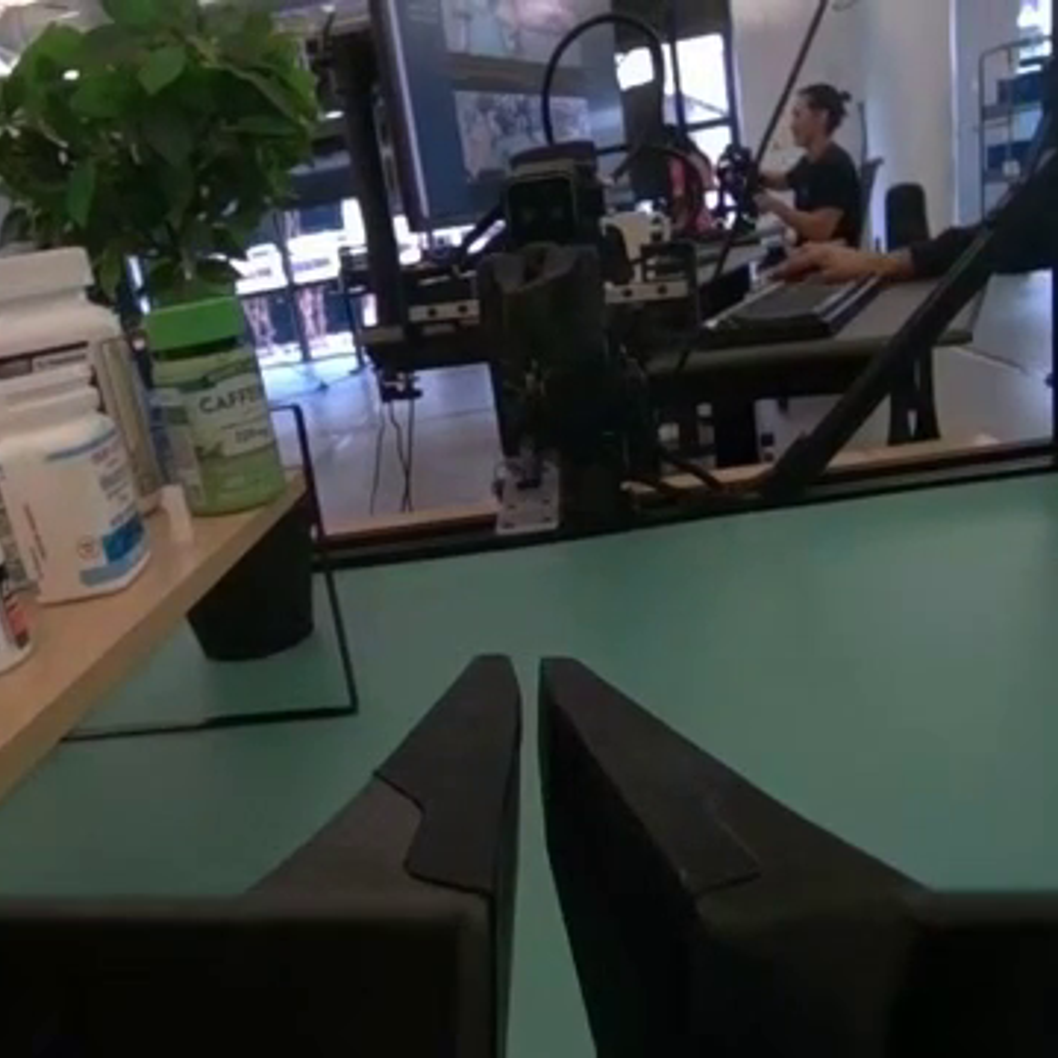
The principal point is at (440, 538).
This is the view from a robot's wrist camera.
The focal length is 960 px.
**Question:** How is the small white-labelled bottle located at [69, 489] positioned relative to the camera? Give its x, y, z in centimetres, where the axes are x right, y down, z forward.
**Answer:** (-13.2, -1.7, 33.7)

